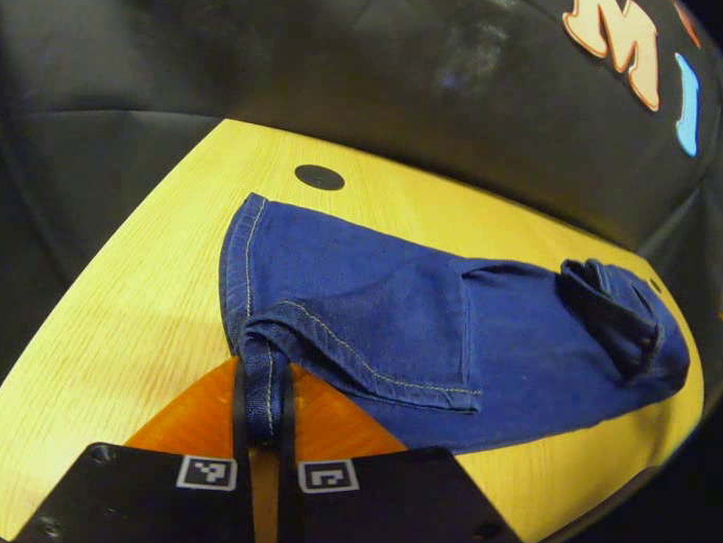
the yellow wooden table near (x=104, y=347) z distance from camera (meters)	0.115
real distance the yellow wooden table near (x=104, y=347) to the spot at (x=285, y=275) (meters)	0.112
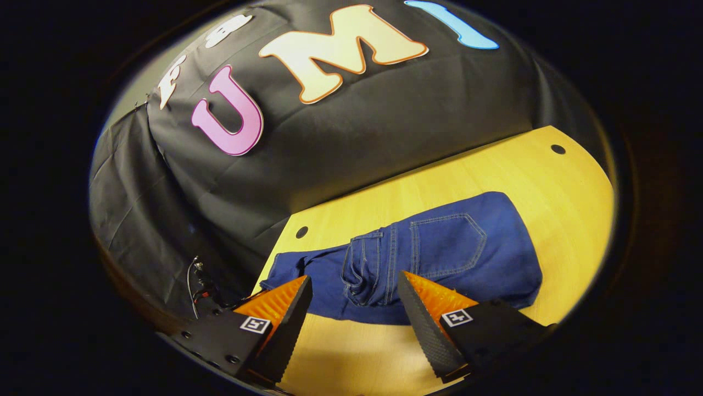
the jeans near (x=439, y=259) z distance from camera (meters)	0.224
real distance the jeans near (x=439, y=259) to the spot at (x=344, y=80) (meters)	0.459
